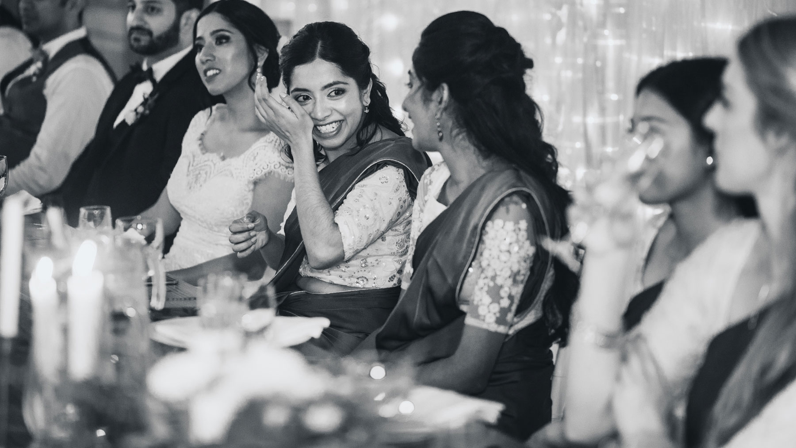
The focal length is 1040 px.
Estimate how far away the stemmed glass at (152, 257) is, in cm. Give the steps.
Opposite edges: (148, 218), (153, 309)
Real span ≈ 18.9 cm
Span in pixels = √((153 − 148)² + (309 − 218)²) = 91 px
Depth = focal length × real span / span in pixels = 1040 × 18.9 / 91 = 216.0 cm
